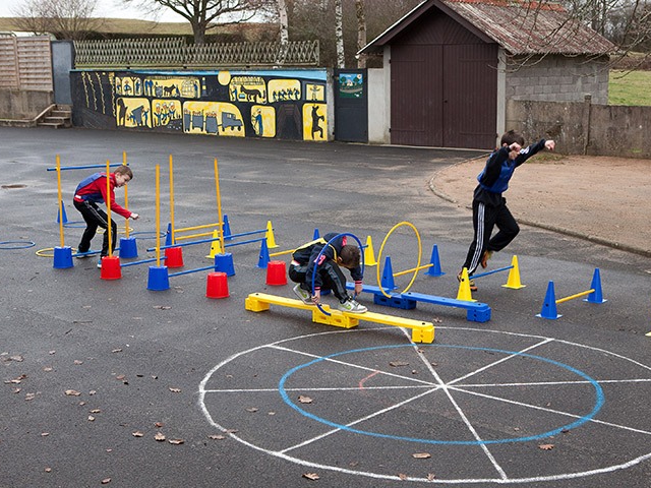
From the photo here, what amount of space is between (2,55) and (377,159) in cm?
2395

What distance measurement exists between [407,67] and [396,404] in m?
23.9

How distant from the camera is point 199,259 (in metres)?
13.6

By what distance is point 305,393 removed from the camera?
7824 millimetres

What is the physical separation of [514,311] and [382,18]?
34159 millimetres

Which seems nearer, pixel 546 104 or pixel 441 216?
pixel 441 216

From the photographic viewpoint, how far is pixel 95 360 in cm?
883

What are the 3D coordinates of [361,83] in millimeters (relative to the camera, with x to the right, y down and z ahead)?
(1226, -5439, 31312)

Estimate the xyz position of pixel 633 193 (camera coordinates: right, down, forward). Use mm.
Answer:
(6517, -1067, 19442)

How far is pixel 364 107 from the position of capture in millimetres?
31545

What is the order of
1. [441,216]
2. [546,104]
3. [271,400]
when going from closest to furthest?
[271,400] → [441,216] → [546,104]

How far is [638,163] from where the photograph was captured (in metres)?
24.7

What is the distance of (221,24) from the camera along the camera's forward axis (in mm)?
51791

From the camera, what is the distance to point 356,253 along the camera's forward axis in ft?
32.0

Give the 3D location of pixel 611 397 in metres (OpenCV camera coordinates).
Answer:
(2.38, 1.27, 7.65)

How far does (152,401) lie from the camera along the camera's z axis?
7709 mm

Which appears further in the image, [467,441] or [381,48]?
[381,48]

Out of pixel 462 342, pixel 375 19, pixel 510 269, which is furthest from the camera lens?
pixel 375 19

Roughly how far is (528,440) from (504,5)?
26.2 meters

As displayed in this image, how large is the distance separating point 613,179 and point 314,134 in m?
13.4

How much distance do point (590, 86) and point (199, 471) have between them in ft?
96.2

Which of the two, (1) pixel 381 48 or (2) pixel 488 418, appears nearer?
(2) pixel 488 418

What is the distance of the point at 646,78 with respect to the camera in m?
46.9
